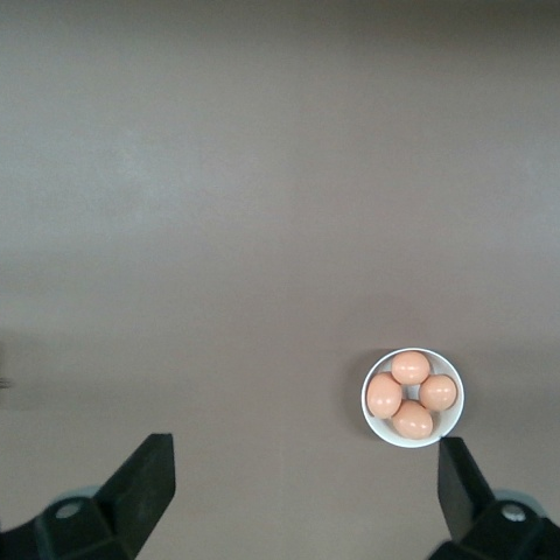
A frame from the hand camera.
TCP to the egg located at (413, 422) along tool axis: 0.342 meters
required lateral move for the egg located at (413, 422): right
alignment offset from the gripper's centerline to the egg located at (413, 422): right by 0.099 meters, down by 0.144 meters
